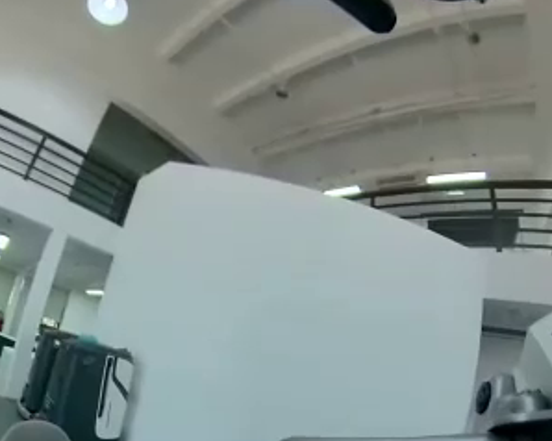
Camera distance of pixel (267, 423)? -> Estimated at 1.394 m.
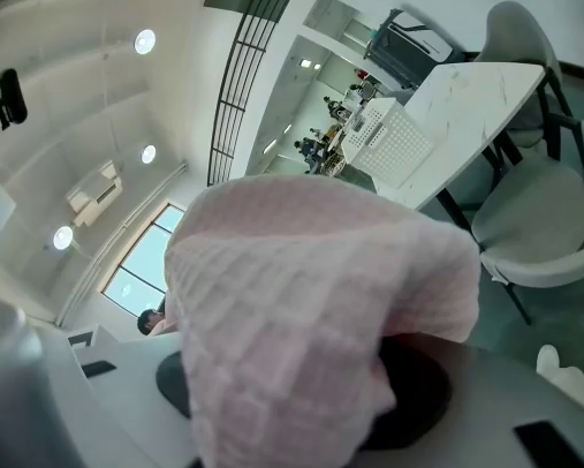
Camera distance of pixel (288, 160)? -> Estimated at 5.725 m.
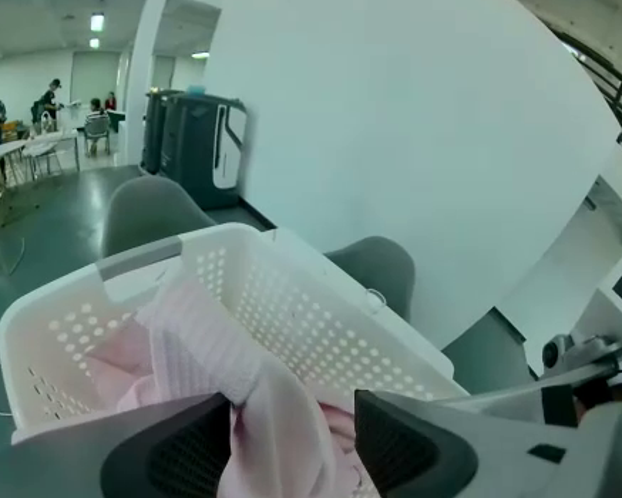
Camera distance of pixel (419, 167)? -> Estimated at 1.211 m.
